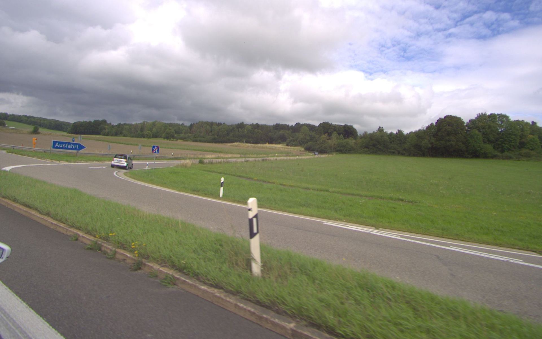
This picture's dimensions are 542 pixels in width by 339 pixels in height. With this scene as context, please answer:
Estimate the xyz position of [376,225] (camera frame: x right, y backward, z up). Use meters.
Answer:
(4.04, -10.77, -1.78)

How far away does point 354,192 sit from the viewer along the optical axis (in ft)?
65.2

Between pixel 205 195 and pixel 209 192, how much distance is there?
1.45 ft

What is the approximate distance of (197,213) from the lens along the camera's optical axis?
874 cm

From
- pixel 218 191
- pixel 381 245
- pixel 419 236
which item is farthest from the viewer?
pixel 218 191

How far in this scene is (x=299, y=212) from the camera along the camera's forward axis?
11.9 metres

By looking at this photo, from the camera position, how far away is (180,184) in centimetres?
1993

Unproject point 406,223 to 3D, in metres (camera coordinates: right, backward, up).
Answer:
(5.43, -11.28, -1.82)

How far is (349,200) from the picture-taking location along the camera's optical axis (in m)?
15.9

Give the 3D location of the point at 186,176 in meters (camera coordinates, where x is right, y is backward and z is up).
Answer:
(-7.37, -23.92, 0.05)

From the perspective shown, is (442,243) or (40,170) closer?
(442,243)

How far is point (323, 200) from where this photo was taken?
1516cm

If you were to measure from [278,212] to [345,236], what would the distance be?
3937 millimetres

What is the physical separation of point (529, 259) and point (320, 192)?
11.4 metres

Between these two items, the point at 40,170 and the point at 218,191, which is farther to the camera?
the point at 40,170

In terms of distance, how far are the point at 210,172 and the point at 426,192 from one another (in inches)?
799

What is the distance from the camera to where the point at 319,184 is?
2529cm

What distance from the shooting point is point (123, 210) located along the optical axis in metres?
6.18

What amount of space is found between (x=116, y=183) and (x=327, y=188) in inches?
555

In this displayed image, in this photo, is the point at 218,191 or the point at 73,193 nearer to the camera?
the point at 73,193

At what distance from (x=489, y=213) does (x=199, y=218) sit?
52.3 feet

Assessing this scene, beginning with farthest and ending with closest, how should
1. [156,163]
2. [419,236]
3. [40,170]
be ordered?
[156,163], [40,170], [419,236]

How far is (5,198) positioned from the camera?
679 centimetres
